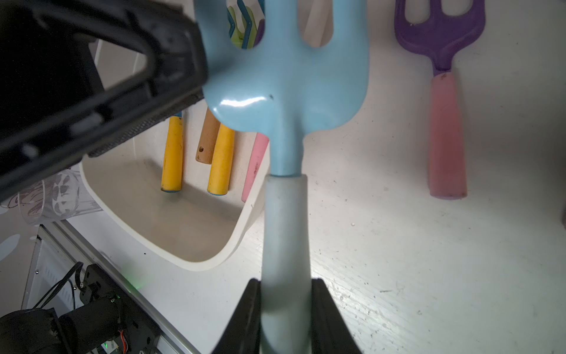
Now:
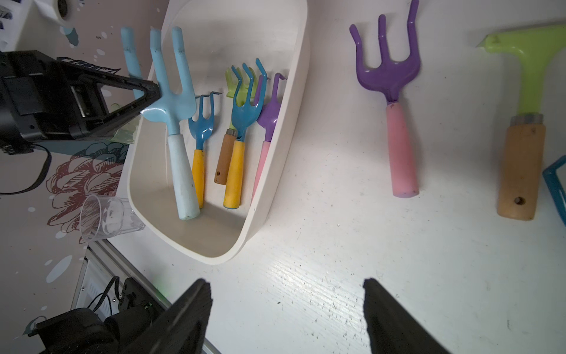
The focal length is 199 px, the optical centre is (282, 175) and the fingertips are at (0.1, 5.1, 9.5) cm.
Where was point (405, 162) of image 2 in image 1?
[453, 155]
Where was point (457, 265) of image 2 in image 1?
[500, 285]
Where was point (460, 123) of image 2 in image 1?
[530, 107]
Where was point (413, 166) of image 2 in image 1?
[461, 160]
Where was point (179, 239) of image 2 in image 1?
[150, 233]
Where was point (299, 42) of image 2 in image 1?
out of view
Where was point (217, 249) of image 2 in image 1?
[199, 250]
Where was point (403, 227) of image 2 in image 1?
[435, 233]
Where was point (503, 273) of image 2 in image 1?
[557, 298]
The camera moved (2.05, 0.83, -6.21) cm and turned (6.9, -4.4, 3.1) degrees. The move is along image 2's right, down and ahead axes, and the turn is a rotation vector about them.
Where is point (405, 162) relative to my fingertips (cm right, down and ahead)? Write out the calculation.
Match in image 1: (453, 155)
Lens distortion: small
Without the rotation = (453, 155) rotated by (-6.9, 4.4, -3.1) degrees = (479, 168)
Shift in x = 479 - 405 = 74 px
Pixels from centre = 479 - 282 = 197 px
Depth = (focal length * move right - pixels from centre * move ahead) / shift = (199 * 2.05 - 197 * (-6.21)) / 74 = (407.95 - (-1223.37)) / 74 = 1631.32 / 74 = 22.0 cm
Right of the camera = (x - centre x) * depth / focal length = (405 - 282) * 22.0 / 199 = 13.6 cm
Down from the camera = (y - centre y) * depth / focal length = (162 - 175) * 22.0 / 199 = -1.4 cm
Offset = (right, down, depth) - fingertips = (13.6, -1.4, 22.0) - (0.1, 5.1, 9.5) = (13.5, -6.5, 12.5) cm
Between the fingers? no
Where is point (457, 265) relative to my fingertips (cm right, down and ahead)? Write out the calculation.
Match in image 1: (500, 285)
Lens distortion: small
Without the rotation = (500, 285) rotated by (-6.9, 4.4, -3.1) degrees = (565, 317)
Shift in x = 565 - 457 = 108 px
Pixels from centre = 565 - 282 = 283 px
Depth = (focal length * move right - pixels from centre * move ahead) / shift = (199 * 2.05 - 283 * (-6.21)) / 108 = (407.95 - (-1757.43)) / 108 = 2165.38 / 108 = 20.0 cm
Right of the camera ≈ 17.7 cm
Down from the camera ≈ 8.5 cm
Offset = (right, down, depth) - fingertips = (17.7, 8.5, 20.0) - (0.1, 5.1, 9.5) = (17.6, 3.4, 10.5) cm
Between the fingers? no
